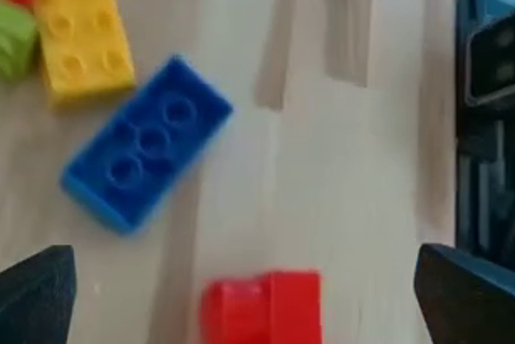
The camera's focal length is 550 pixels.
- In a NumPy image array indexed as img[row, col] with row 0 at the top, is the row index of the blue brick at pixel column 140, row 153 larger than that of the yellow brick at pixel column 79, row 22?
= yes
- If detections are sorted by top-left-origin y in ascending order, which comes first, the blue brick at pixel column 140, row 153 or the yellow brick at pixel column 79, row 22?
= the yellow brick
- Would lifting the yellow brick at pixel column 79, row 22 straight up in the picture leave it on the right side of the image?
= no
